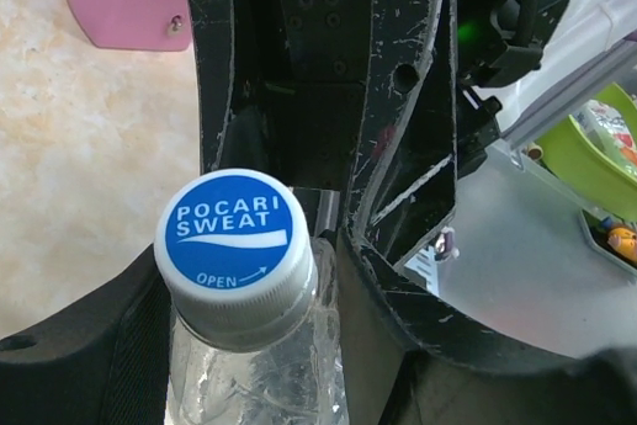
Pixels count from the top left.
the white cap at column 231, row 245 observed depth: 3.9 inches
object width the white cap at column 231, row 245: 1.1 inches
